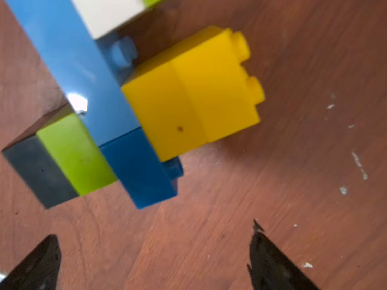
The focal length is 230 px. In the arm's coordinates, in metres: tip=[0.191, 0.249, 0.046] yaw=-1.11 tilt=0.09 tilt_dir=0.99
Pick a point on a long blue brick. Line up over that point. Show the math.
Long blue brick: pixel (59, 49)
Going straight down, the gripper lands at: (166, 186)
Offset right in the picture ≈ -0.035 m
Offset up in the picture ≈ 0.074 m
Picture right, in the arm's axes = (cos(yaw), sin(yaw)) = (cos(-1.11), sin(-1.11)) = (0.445, -0.896)
Picture up, in the arm's axes = (-sin(yaw), cos(yaw)) = (0.896, 0.445)
Move = offset right * picture right + offset up * picture up = -0.035 * (0.445, -0.896) + 0.074 * (0.896, 0.445) = (0.051, 0.064) m
Goal = tip + move = (0.191, 0.249) + (0.051, 0.064) = (0.242, 0.313) m
Length of the move = sqrt(0.051^2 + 0.064^2) = 0.082 m
Lined up before moving (within 0.02 m)? 0.082 >= 0.02, so no
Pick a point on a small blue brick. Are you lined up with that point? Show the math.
Small blue brick: pixel (141, 167)
Going straight down, the gripper lands at: (166, 186)
Offset right in the picture ≈ -0.009 m
Offset up in the picture ≈ 0.034 m
Picture right, in the arm's axes = (cos(yaw), sin(yaw)) = (cos(-1.11), sin(-1.11)) = (0.445, -0.896)
Picture up, in the arm's axes = (-sin(yaw), cos(yaw)) = (0.896, 0.445)
Move = offset right * picture right + offset up * picture up = -0.009 * (0.445, -0.896) + 0.034 * (0.896, 0.445) = (0.026, 0.023) m
Goal = tip + move = (0.191, 0.249) + (0.026, 0.023) = (0.217, 0.272) m
Length of the move = sqrt(0.026^2 + 0.023^2) = 0.035 m
Lined up (within 0.02 m)? 0.035 >= 0.02, so no
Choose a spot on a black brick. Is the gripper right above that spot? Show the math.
Black brick: pixel (37, 170)
Going straight down, the gripper lands at: (166, 186)
Offset right in the picture ≈ -0.051 m
Offset up in the picture ≈ 0.030 m
Picture right, in the arm's axes = (cos(yaw), sin(yaw)) = (cos(-1.11), sin(-1.11)) = (0.445, -0.896)
Picture up, in the arm's axes = (-sin(yaw), cos(yaw)) = (0.896, 0.445)
Move = offset right * picture right + offset up * picture up = -0.051 * (0.445, -0.896) + 0.030 * (0.896, 0.445) = (0.004, 0.059) m
Goal = tip + move = (0.191, 0.249) + (0.004, 0.059) = (0.195, 0.308) m
Length of the move = sqrt(0.004^2 + 0.059^2) = 0.059 m
Lined up (within 0.02 m)? 0.059 >= 0.02, so no
